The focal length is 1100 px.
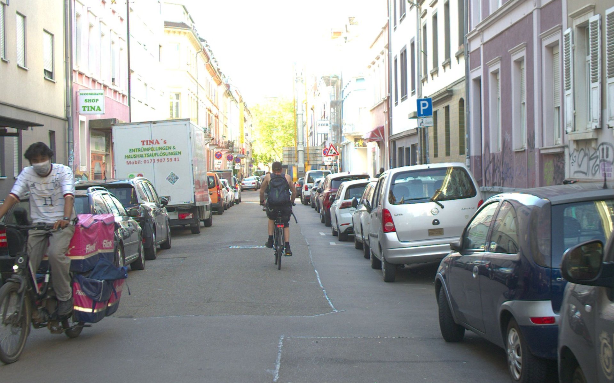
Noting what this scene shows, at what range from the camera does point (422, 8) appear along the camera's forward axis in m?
42.6

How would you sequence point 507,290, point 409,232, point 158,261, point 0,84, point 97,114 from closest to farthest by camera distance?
point 507,290, point 409,232, point 158,261, point 0,84, point 97,114

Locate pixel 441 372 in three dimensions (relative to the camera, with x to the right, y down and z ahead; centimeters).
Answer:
(107, 145, 862)

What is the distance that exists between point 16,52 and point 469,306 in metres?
20.2

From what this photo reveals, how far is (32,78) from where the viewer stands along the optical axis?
28664 millimetres

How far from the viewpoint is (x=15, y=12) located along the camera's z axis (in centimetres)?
2701

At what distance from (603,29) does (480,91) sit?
39.4 ft

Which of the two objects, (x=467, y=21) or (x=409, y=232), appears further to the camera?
(x=467, y=21)

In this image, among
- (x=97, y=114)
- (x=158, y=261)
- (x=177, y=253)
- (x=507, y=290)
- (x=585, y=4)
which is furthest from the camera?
(x=97, y=114)

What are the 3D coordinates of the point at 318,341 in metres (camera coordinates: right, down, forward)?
(0.13, 1.45, 10.33)

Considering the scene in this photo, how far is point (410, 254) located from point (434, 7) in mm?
25465

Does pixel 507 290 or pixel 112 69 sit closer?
pixel 507 290

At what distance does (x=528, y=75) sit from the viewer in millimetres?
24218

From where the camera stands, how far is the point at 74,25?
3425cm

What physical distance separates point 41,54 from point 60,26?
2724 millimetres

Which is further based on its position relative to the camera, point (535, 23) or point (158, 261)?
point (535, 23)

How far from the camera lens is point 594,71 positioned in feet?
62.8

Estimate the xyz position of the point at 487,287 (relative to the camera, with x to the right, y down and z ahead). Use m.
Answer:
(1.39, 0.76, 8.37)

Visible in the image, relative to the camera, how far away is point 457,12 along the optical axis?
34636 millimetres

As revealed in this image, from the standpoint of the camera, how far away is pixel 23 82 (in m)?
27.6

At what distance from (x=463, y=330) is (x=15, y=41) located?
778 inches

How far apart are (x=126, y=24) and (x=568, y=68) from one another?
2711 cm

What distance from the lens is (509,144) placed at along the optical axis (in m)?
26.9
